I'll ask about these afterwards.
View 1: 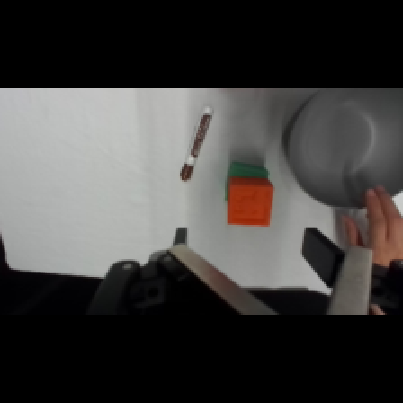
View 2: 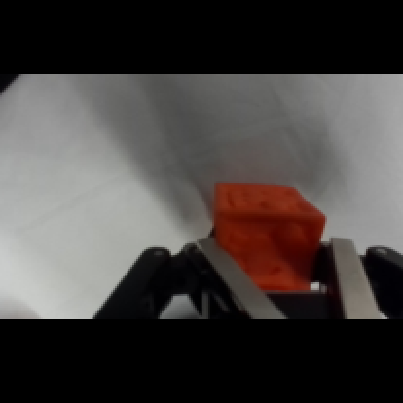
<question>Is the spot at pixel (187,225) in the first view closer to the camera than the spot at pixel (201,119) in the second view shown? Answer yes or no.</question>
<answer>No.</answer>
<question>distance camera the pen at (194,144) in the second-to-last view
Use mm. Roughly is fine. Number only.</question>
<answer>350</answer>
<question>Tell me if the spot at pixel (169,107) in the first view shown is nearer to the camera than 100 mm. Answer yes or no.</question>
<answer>No.</answer>
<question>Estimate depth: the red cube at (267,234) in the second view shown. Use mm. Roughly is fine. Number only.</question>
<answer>112</answer>
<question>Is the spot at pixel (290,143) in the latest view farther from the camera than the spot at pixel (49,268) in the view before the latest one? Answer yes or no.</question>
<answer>No.</answer>
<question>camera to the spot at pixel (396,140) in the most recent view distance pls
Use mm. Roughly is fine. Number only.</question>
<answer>165</answer>
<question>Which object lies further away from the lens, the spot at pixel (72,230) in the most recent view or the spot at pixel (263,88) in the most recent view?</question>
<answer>spot at pixel (72,230) in the most recent view</answer>
